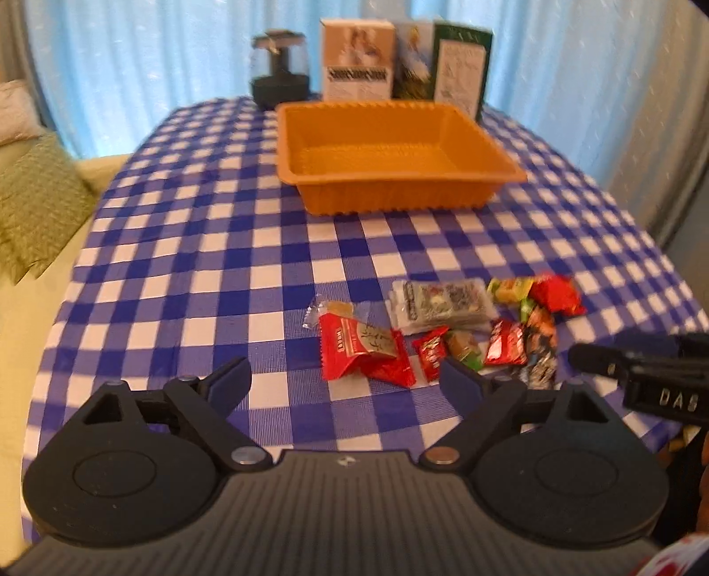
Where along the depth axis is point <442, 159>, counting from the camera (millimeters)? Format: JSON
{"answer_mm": 454}

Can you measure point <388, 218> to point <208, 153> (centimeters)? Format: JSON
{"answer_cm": 30.6}

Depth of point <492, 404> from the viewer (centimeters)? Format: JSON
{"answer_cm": 7.8}

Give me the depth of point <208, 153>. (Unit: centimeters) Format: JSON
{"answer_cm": 45.4}

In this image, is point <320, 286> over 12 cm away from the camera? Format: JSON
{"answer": true}

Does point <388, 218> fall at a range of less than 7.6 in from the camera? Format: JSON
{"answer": false}

